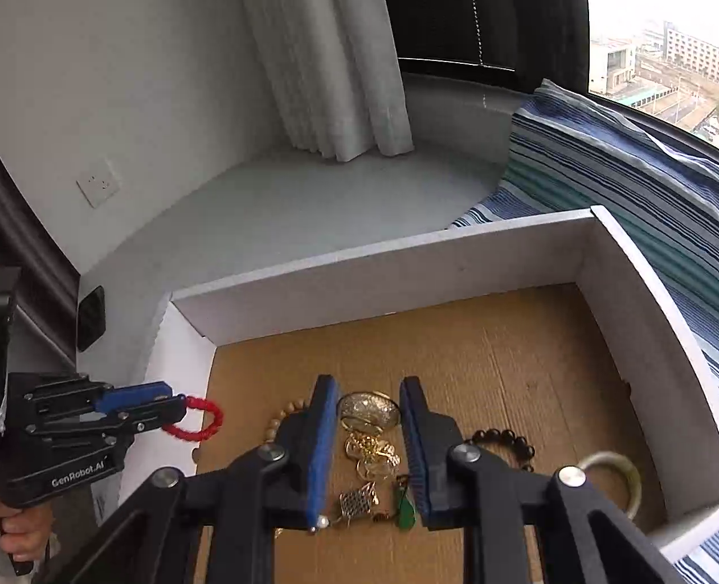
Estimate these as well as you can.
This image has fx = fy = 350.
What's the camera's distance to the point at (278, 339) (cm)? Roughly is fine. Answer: 40cm
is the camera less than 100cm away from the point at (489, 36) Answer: Yes
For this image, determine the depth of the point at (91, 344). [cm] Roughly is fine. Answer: 48cm
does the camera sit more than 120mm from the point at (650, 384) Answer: Yes
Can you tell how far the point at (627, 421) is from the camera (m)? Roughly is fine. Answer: 0.24m
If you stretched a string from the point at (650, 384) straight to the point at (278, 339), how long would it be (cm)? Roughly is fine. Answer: 39cm
